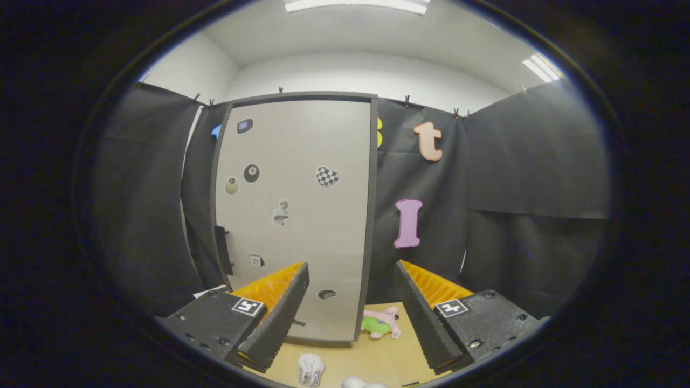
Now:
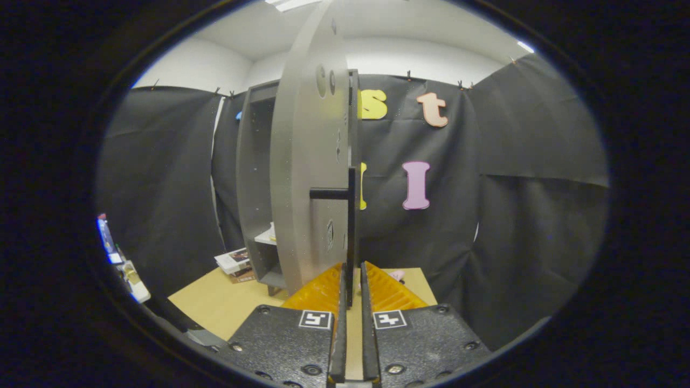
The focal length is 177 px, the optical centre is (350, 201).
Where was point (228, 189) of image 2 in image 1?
[199, 215]
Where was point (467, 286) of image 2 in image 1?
hidden
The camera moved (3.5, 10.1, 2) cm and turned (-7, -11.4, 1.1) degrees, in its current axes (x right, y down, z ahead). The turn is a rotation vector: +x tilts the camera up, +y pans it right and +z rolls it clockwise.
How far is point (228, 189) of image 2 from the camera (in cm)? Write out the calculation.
In image 1: (199, 215)
Lens distortion: too large to triangulate
Depth ≈ 100.2 cm
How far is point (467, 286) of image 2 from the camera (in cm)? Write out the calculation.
In image 1: hidden, so can't triangulate
Depth ≈ 82.0 cm
